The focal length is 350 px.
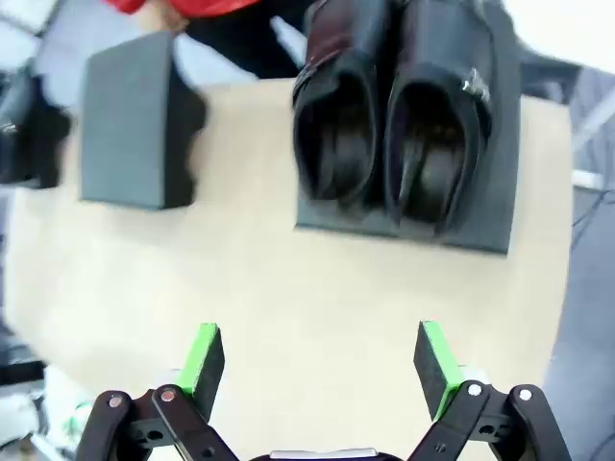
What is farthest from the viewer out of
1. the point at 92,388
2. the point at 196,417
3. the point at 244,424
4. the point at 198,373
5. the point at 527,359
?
the point at 92,388

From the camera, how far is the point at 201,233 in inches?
18.37

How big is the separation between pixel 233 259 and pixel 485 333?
319mm

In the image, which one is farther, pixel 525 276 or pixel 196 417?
pixel 525 276

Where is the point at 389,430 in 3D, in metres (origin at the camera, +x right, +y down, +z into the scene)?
(0.095, 0.227, 0.356)

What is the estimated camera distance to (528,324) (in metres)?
0.316

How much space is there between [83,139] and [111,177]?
0.105 metres

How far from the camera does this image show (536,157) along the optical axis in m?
0.327

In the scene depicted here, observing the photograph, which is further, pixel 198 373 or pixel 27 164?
pixel 27 164

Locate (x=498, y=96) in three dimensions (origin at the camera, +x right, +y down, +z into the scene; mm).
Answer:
(170, -126, 262)

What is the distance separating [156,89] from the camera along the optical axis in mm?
392

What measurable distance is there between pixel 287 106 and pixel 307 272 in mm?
218

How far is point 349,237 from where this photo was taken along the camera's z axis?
395mm

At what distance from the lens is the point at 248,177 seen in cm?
44.9

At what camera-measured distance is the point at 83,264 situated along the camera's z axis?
0.563 meters

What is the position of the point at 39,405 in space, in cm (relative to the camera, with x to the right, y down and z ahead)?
(-70.7, 44.5, 63.8)

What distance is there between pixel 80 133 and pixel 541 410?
2.057ft

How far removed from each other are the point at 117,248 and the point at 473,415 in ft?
1.902

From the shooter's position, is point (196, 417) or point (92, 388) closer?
point (196, 417)

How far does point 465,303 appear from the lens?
0.344 m

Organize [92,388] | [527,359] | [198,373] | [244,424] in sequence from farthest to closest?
[92,388] > [244,424] > [527,359] > [198,373]

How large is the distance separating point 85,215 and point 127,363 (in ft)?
0.950

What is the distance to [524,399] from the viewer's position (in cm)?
8.3
